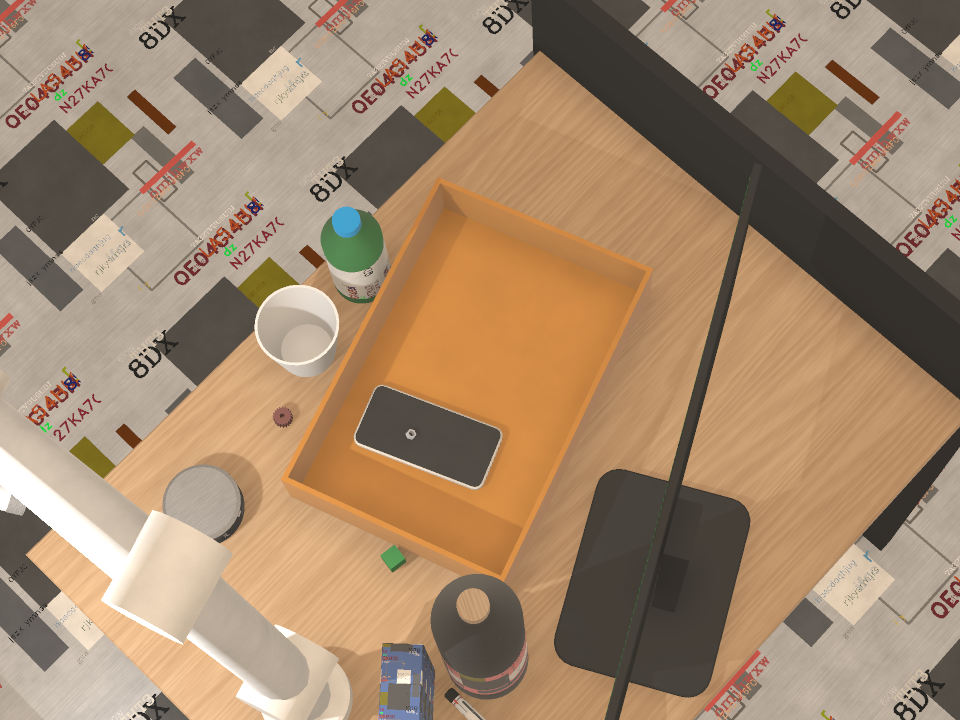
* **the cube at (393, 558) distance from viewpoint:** 2.05 m
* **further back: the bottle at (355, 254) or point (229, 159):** point (229, 159)
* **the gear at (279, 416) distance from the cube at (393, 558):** 0.21 m
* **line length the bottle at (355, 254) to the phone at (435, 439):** 0.22 m
